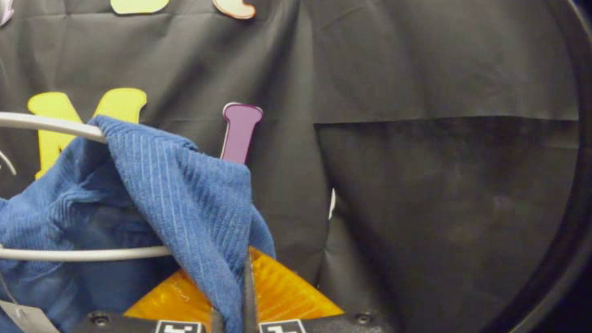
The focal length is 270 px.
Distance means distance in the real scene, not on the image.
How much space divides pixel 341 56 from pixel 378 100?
186 mm

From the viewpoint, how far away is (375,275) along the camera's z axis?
0.598 meters

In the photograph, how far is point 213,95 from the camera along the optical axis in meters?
0.617

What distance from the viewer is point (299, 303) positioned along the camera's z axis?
0.086m

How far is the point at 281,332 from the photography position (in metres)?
0.063

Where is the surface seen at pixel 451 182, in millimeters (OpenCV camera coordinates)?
(295, 32, 437)

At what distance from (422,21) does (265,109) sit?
47.1 centimetres

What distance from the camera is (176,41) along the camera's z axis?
557 millimetres

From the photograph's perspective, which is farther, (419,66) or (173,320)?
(419,66)

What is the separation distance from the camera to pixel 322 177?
734 mm

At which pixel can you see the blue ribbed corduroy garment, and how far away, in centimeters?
[165, 190], 10.3 centimeters

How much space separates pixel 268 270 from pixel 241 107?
58.2 cm

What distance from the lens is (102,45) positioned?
46.3 cm

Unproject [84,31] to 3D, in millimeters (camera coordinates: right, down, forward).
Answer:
(-493, -402, 429)

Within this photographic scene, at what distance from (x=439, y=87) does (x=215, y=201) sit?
0.492 m

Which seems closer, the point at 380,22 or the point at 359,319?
the point at 359,319

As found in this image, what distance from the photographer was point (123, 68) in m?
0.504

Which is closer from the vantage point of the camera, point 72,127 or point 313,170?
point 72,127
